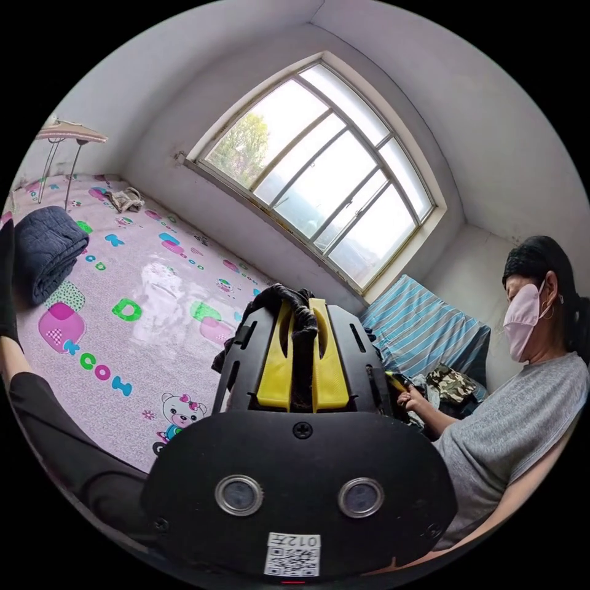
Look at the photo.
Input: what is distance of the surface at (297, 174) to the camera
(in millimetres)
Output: 1065 mm or so.
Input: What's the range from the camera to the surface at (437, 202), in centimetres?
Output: Looks like 123.2 cm.
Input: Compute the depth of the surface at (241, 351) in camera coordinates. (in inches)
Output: Estimated at 3.1 in.
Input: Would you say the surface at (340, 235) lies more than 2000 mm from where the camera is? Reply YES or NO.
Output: NO
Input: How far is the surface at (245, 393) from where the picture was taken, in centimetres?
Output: Around 6.2 cm.
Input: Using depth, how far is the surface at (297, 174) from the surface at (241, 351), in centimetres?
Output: I'd say 135.4 cm.
